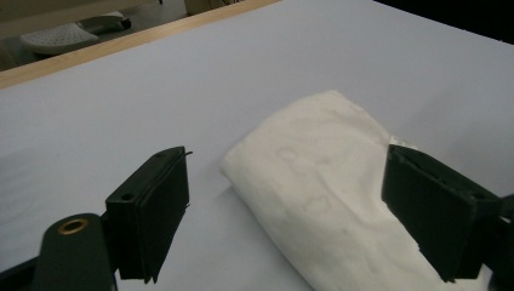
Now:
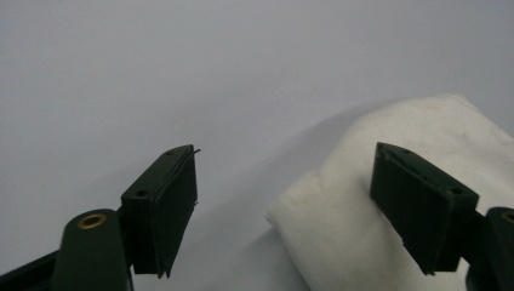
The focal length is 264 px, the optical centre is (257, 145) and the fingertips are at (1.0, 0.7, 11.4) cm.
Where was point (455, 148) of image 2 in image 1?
[329, 119]
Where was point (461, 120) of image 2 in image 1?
[335, 102]
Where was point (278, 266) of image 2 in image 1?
[232, 213]
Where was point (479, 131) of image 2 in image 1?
[343, 107]
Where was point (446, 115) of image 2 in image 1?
[324, 102]
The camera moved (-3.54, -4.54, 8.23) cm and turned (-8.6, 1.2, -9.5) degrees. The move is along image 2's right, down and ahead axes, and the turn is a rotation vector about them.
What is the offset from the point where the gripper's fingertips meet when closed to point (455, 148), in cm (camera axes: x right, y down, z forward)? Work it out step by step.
Same point in image 1: (329, 119)
Lens distortion: small
Without the rotation = (329, 119) rotated by (8.6, -1.2, 9.5) degrees = (331, 91)
Shift in x = 331 - 455 = -124 px
Pixels from centre = 331 - 257 = 74 px
Depth = (focal length × move right - pixels from centre × move ahead) / shift = (264 × (-3.54) - 74 × 8.23) / (-124) = (-934.56 - 609.02) / (-124) = -1543.58 / (-124) = 12.4 cm
Right of the camera = (x - centre x) × depth / focal length = (455 - 257) × 12.4 / 264 = 9.3 cm
Down from the camera = (y - centre y) × depth / focal length = (148 - 145) × 12.4 / 264 = 0.1 cm
From the fingertips = (right, down, depth) - fingertips = (9.3, 0.1, 12.4) - (1.0, 0.7, 11.4) = (8.3, -0.6, 1.0) cm
Between the fingers? no
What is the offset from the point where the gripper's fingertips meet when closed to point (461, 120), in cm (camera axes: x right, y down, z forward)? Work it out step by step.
Same point in image 1: (335, 102)
Lens distortion: small
Without the rotation = (335, 102) rotated by (8.6, -1.2, 9.5) degrees = (341, 74)
Shift in x = 341 - 461 = -120 px
Pixels from centre = 341 - 257 = 84 px
Depth = (focal length × move right - pixels from centre × move ahead) / shift = (264 × (-3.54) - 84 × 8.23) / (-120) = (-934.56 - 691.32) / (-120) = -1625.88 / (-120) = 13.5 cm
Right of the camera = (x - centre x) × depth / focal length = (461 - 257) × 13.5 / 264 = 10.4 cm
Down from the camera = (y - centre y) × depth / focal length = (120 - 145) × 13.5 / 264 = -1.3 cm
From the fingertips = (right, down, depth) - fingertips = (10.4, -1.3, 13.5) - (1.0, 0.7, 11.4) = (9.4, -2.0, 2.1) cm
Between the fingers? no
